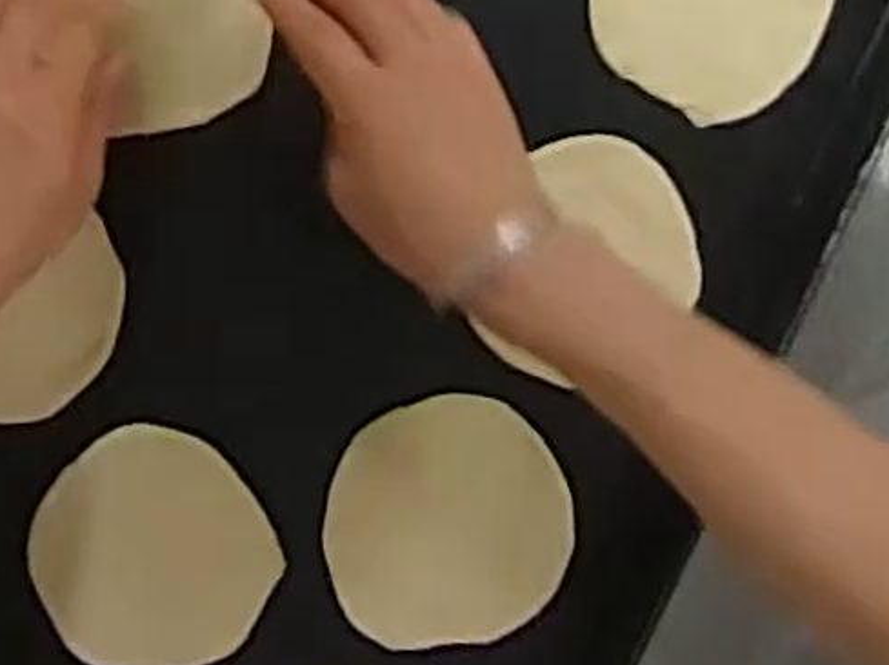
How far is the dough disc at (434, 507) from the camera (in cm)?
61.5
